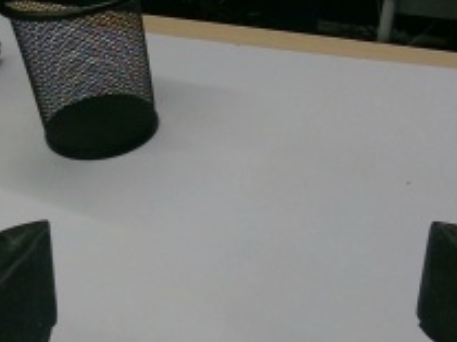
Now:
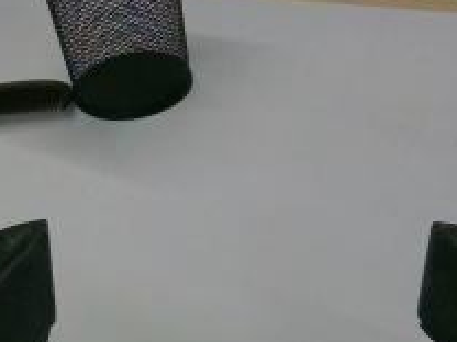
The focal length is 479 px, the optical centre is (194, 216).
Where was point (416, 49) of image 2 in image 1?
[365, 95]
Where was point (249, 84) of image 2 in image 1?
[212, 126]
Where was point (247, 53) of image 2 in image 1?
[210, 97]
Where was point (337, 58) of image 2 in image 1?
[294, 102]
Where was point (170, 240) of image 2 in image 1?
[134, 275]
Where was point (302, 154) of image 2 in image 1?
[260, 193]
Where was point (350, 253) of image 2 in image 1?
[303, 286]
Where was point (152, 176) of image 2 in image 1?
[118, 213]
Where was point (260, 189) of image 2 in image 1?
[220, 226]
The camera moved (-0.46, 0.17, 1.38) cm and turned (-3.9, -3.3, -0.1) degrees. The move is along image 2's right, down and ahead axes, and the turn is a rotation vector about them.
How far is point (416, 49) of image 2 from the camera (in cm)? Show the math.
Same point in image 1: (365, 95)
Lens distortion: small
Without the rotation = (365, 95) rotated by (3.9, 3.3, 0.1) degrees = (401, 57)
Parallax in x = 401 - 416 = -15 px
Pixels from centre = 401 - 194 = 207 px
Depth = (focal length * move right - pixels from centre * move ahead) / parallax = (479 * (-0.46) - 207 * 1.38) / (-15) = (-220.34 - 285.66) / (-15) = -506 / (-15) = 33.7 cm
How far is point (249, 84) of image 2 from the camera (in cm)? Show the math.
Same point in image 1: (212, 126)
Lens distortion: small
Without the rotation = (212, 126) rotated by (3.9, 3.3, 0.1) degrees = (240, 91)
Parallax in x = 240 - 249 = -9 px, too small to triangulate
Estimated depth ≈ 32.2 cm
